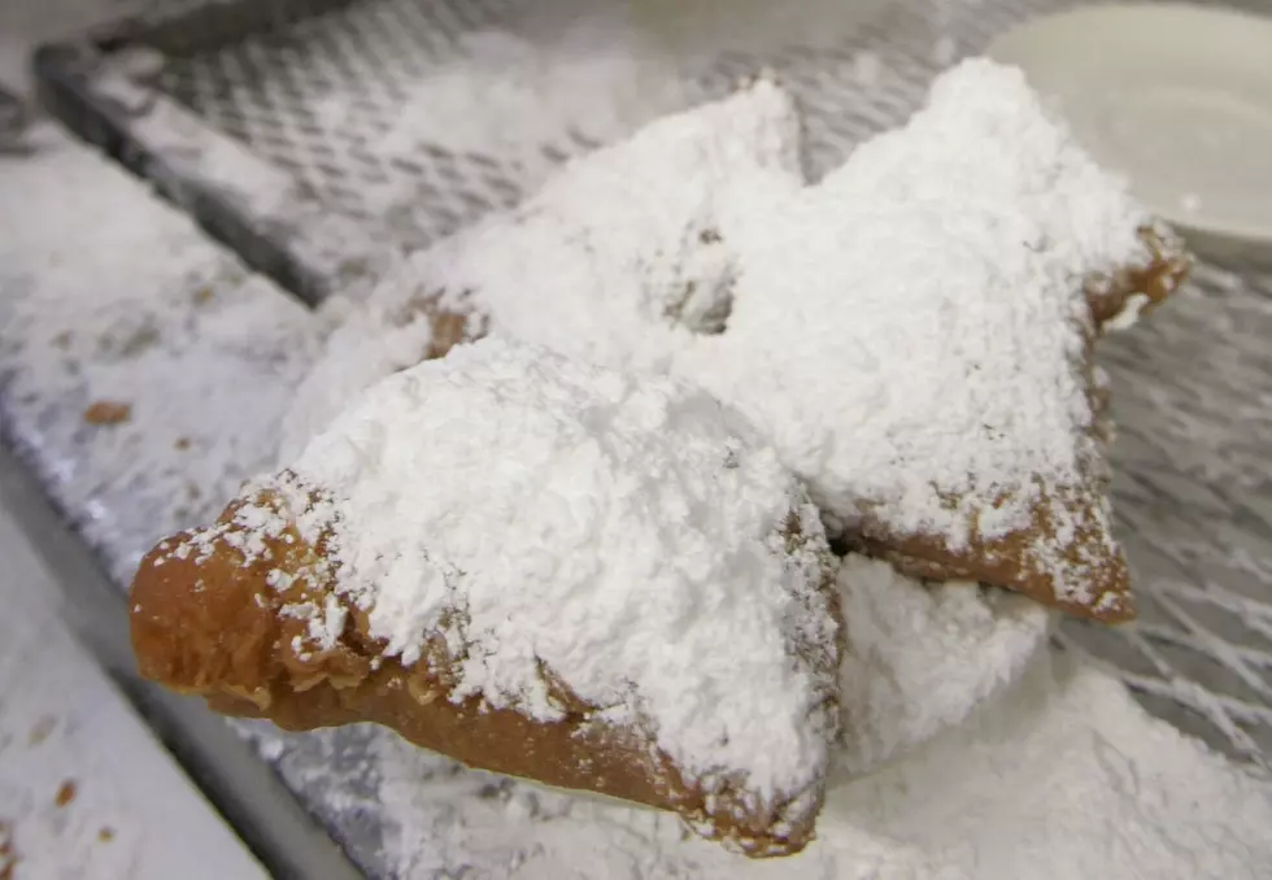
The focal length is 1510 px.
Question: Depth order question: does the spot at pixel (545, 270) come after the triangular pastry at (526, 593) going away from the camera?
Answer: yes

Question: How far away does the spot at pixel (978, 693) sit from the point where this was shot (centimeters)? Round it.
Answer: 23 centimetres

Question: Find the distance between the spot at pixel (885, 639) and the triangular pastry at (526, 593). Use centimeters. Round it.
Answer: 6 centimetres

Question: Depth to the spot at pixel (885, 639), please. Use centimeters. Round it.
Answer: 23 centimetres

